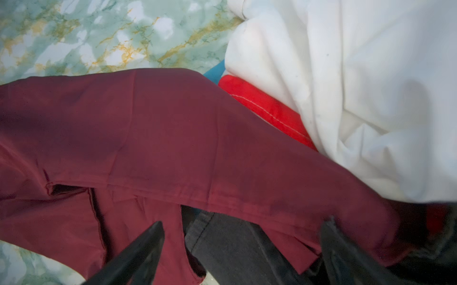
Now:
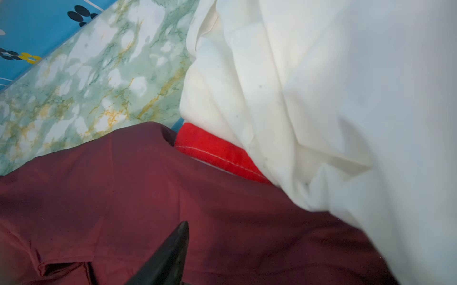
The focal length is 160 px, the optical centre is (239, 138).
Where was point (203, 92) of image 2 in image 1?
[259, 49]
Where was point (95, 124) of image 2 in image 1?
[106, 56]
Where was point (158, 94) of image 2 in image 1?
[186, 42]
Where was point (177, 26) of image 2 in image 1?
out of view
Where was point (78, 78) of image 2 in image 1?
[88, 0]
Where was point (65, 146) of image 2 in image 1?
[64, 72]
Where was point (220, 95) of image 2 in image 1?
[280, 54]
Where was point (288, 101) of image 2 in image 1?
[349, 71]
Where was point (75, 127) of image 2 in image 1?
[80, 54]
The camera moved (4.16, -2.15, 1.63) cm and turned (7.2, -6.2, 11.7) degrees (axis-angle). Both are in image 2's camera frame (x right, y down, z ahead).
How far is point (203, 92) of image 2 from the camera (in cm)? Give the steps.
Same point in image 1: (259, 49)
Lens distortion: small, but non-square pixels can throw off triangulation
Estimated depth ~ 11.2 cm
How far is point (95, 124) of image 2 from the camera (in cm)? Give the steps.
Same point in image 1: (106, 56)
Lens distortion: small, but non-square pixels can throw off triangulation
Estimated depth ~ 25.6 cm
